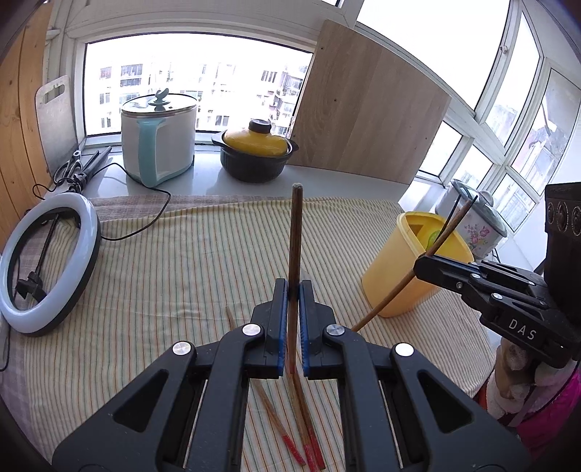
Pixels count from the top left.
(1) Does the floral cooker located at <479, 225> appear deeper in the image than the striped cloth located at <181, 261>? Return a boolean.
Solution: true
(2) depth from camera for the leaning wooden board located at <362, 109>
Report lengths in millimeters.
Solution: 535
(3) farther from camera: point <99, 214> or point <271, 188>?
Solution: point <271, 188>
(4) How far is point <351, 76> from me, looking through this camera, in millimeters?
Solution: 457
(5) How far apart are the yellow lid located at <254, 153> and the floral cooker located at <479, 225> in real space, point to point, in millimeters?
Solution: 629
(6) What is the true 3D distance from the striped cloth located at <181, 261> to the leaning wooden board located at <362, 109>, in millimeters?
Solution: 574
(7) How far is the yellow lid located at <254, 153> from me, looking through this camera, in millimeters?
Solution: 428
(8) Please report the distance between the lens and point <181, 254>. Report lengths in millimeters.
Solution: 296
